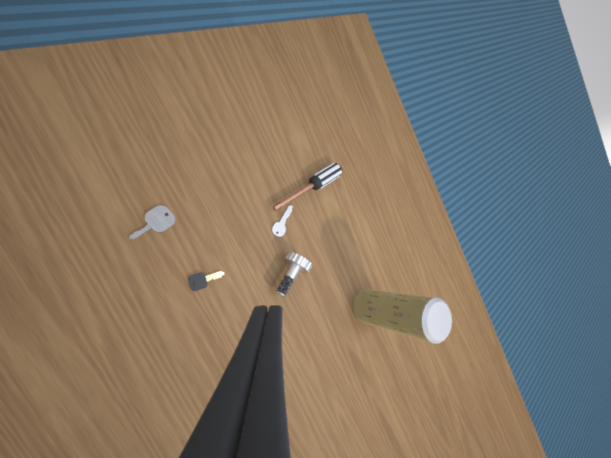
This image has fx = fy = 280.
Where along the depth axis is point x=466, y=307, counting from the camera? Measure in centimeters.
Close to 56.8 centimeters.
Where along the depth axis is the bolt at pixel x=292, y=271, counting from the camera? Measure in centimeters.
Close to 36.0 centimeters.
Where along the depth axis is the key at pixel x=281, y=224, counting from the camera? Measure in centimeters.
Close to 38.5 centimeters.
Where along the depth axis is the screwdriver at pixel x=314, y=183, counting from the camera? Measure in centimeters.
Close to 40.1 centimeters.
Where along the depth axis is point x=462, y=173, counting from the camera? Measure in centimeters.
Close to 180.0 centimeters.
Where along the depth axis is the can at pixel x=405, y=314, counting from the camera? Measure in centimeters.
Close to 34.0 centimeters.
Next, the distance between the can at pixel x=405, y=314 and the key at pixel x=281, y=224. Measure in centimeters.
About 19.8 centimeters, straight-line.
